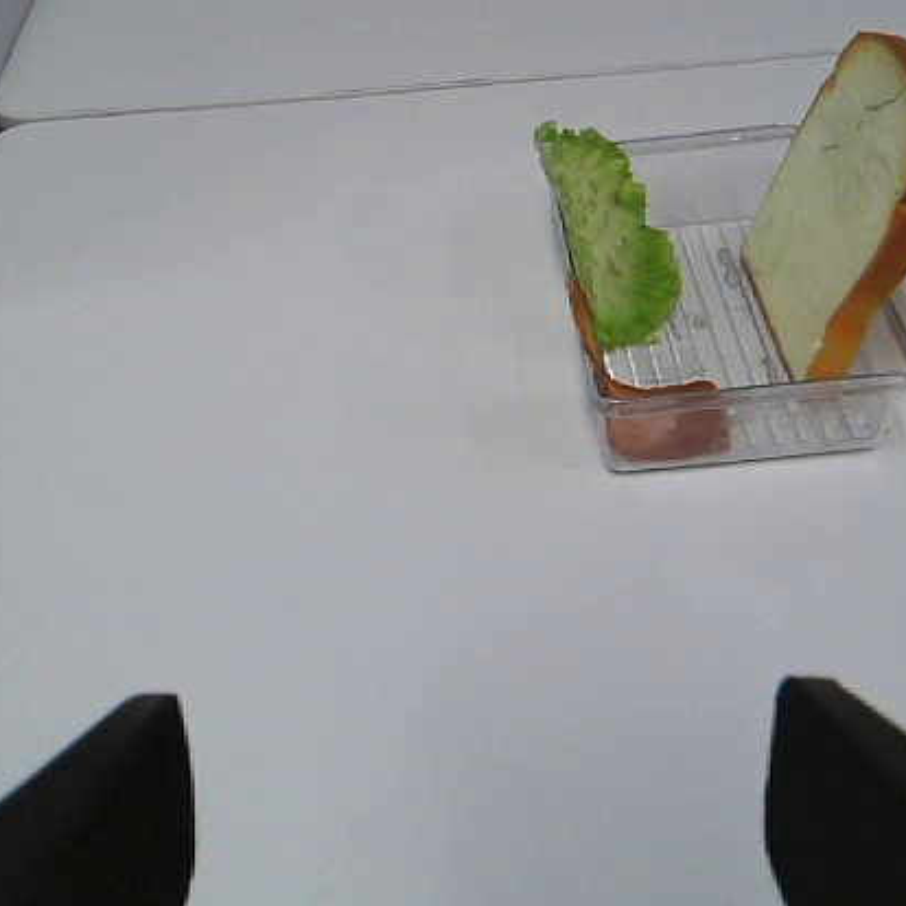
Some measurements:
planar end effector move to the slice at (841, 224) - Right: 6.5in / up: 0.3in.
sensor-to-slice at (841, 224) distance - 18.3in.
